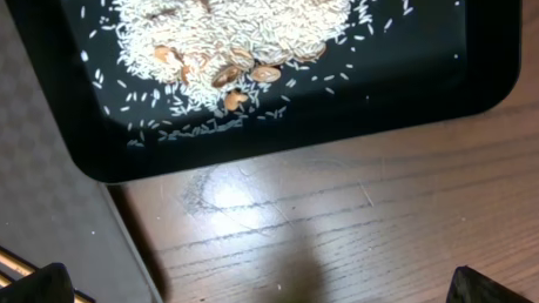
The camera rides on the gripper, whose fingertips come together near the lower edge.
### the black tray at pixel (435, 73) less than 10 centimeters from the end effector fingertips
No.

